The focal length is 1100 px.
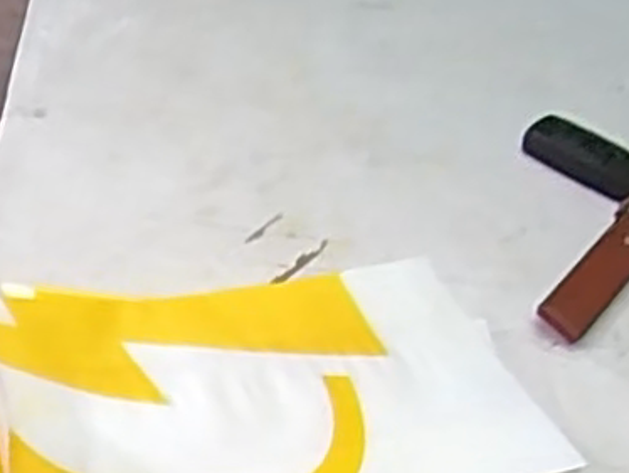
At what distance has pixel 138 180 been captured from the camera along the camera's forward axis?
0.503 metres

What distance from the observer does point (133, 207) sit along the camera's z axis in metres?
0.486

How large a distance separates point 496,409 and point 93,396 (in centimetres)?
13.1

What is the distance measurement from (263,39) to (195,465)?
0.311 meters

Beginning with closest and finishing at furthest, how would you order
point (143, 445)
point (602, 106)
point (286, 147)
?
point (143, 445) → point (286, 147) → point (602, 106)

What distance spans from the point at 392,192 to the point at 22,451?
23.4 cm

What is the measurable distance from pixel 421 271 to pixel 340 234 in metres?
0.069

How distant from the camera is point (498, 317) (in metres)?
0.446

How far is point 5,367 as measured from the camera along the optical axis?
0.340 metres

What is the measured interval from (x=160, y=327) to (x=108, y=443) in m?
0.056

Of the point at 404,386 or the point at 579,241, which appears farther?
the point at 579,241

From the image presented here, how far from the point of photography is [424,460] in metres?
0.338

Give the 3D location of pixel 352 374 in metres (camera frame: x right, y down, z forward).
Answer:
(0.013, 0.047, 0.374)

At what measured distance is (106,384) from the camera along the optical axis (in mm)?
351

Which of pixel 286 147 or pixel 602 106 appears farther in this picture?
pixel 602 106

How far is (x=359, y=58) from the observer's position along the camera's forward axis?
0.592 metres

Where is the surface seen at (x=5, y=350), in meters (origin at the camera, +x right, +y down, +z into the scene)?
(-0.098, 0.036, 0.345)

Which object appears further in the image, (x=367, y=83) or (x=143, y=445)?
(x=367, y=83)

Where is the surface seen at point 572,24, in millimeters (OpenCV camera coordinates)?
(142, -117, 618)

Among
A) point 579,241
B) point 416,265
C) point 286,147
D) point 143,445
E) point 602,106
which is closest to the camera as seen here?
point 143,445

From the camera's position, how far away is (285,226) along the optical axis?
48.2 cm

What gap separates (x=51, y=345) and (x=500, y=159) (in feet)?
0.841

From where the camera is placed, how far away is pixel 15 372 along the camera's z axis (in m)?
0.340
